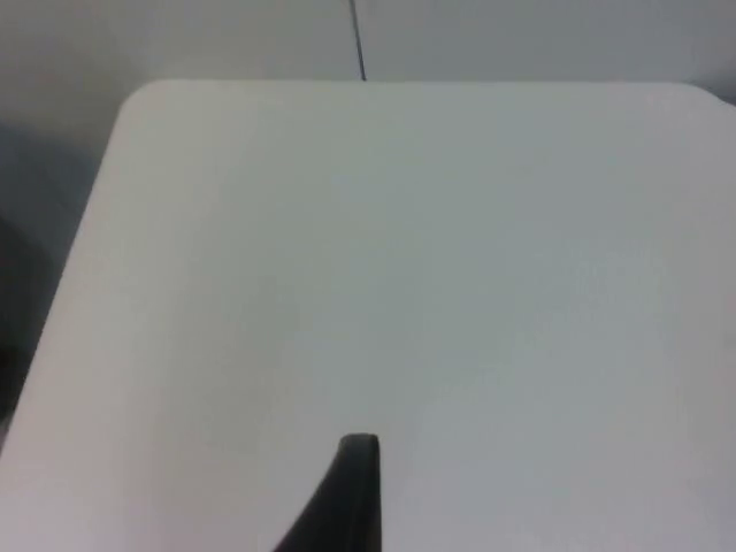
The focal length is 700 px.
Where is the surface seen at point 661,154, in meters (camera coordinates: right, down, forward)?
(0.221, -0.103, 0.545)

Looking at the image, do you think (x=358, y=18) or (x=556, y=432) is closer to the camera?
(x=556, y=432)

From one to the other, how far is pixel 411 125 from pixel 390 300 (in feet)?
0.53

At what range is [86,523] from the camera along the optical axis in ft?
1.50

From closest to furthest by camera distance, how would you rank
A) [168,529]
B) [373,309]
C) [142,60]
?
1. [168,529]
2. [373,309]
3. [142,60]

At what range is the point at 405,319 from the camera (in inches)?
19.78

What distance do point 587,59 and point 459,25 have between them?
0.347 feet

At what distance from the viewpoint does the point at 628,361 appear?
471mm

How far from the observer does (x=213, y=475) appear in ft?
1.52

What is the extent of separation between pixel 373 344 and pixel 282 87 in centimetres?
26.0

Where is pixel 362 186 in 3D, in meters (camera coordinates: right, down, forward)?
(-0.008, -0.081, 0.560)

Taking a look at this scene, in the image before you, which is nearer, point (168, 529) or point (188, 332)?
point (168, 529)

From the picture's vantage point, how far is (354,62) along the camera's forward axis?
58.8cm

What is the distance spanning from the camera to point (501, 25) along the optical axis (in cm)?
53.9

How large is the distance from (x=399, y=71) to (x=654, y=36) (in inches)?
7.80

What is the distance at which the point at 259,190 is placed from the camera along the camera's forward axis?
1.867 feet

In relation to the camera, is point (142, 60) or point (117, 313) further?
point (142, 60)

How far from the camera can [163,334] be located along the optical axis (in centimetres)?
51.7

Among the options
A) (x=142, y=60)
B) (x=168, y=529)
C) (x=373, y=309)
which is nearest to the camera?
(x=168, y=529)

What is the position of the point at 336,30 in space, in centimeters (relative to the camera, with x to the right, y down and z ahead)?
(-2.9, -20.4, 55.9)

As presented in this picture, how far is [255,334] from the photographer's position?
1.671ft

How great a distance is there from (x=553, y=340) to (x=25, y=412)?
0.37 metres

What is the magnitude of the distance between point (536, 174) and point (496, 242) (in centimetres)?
6.9
